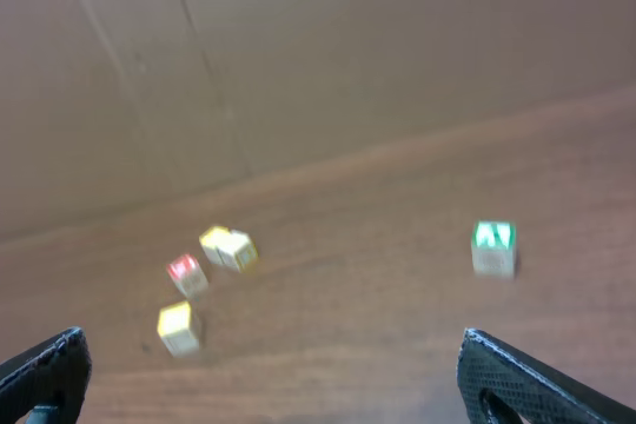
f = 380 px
Which image half, right or left, should the arm drop a lid in so it is on the other side from the red-lettered block @ 184,270?

right

From the viewpoint of someone standing in front of the camera but facing toward the lens, on which side, left or right, does the red-lettered block @ 184,270 sit relative to the teal-lettered block @ 495,234?

right

